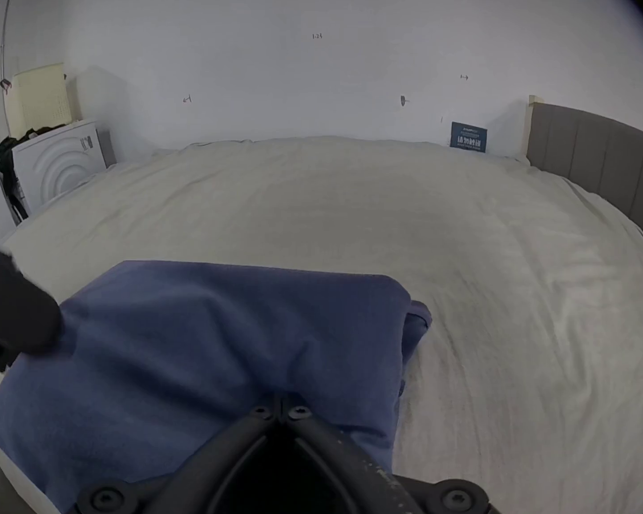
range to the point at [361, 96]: 36.0 inches
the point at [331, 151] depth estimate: 23.6 inches
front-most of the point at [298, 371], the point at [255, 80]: the point at [298, 371]
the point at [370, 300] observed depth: 4.5 inches
